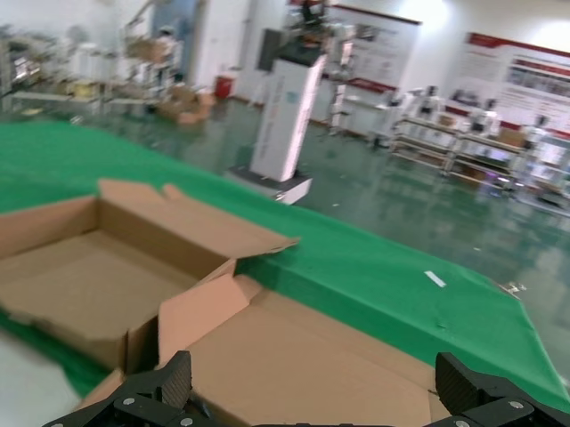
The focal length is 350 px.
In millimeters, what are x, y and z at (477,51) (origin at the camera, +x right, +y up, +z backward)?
(3081, 2660, -5571)

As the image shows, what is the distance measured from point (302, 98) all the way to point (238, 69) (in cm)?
476.4

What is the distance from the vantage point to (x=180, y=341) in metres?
0.321

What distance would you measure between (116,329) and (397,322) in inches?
13.72

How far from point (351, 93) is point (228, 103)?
233.3 centimetres

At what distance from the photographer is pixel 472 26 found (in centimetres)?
555.5

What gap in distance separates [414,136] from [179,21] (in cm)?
436.6

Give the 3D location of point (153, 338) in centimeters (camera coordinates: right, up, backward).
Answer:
(-12.5, -11.5, -32.5)

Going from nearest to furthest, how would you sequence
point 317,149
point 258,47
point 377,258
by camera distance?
point 377,258 < point 317,149 < point 258,47

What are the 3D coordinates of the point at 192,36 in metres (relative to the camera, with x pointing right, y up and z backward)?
(-1.616, 3.076, -5.951)

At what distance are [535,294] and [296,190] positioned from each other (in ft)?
6.751

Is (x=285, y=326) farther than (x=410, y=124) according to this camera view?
No

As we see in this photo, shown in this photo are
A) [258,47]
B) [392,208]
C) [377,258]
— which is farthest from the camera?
[258,47]

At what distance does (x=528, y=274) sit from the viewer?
3.023 metres

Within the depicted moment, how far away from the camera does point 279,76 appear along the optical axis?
2.410 m

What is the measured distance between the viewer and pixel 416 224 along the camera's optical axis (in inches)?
135.32

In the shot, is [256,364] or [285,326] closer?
[256,364]

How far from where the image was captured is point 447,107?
5933 mm

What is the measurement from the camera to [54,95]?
4.002 m

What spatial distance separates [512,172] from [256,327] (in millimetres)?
6138

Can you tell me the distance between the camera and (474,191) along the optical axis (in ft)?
17.404

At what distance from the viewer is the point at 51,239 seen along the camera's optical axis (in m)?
0.459

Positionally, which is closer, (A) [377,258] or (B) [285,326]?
(B) [285,326]
